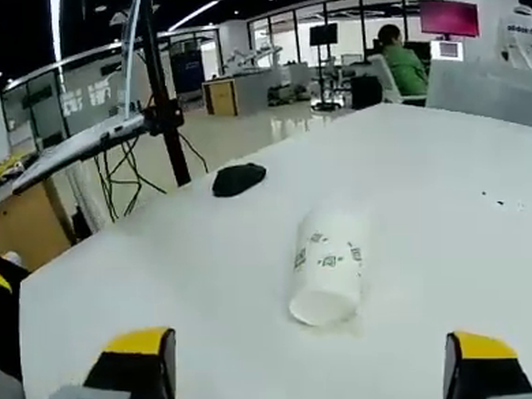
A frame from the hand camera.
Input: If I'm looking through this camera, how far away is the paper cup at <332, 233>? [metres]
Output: About 0.239 m.
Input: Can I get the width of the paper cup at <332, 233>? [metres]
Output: About 0.053 m.
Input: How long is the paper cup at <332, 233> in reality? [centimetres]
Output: About 10.6 cm.
